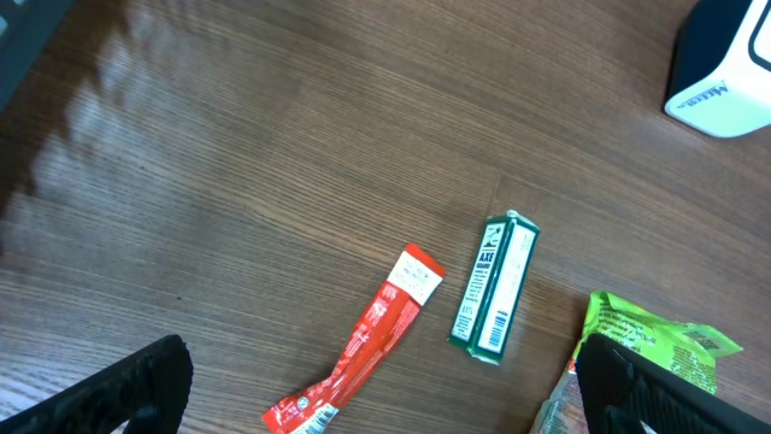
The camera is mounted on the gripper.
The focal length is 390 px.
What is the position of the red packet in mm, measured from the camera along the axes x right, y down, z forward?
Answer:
(-52, 120, 238)
